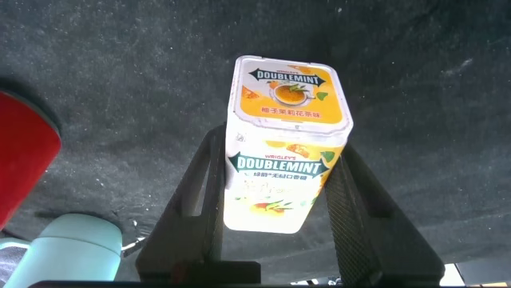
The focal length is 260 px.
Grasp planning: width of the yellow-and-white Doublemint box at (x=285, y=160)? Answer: 0.045 m.
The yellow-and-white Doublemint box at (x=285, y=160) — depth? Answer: 0.103 m.
